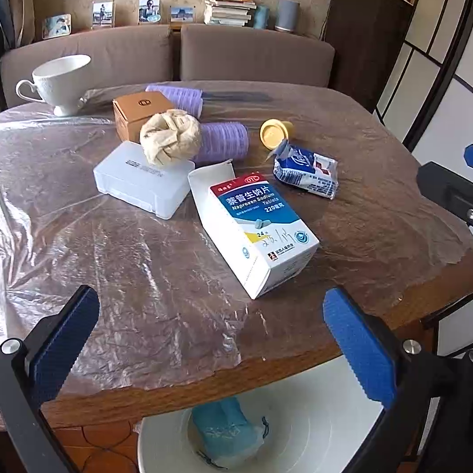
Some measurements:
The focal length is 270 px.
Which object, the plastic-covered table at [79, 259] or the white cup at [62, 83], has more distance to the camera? the white cup
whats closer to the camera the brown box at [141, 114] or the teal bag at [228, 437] the brown box
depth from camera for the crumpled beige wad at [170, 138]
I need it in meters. 0.207 meters
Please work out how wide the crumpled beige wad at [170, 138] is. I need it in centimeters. 5.2 centimeters
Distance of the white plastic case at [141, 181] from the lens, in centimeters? 21.2 centimeters
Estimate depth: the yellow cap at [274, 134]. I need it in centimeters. 28.3 centimeters
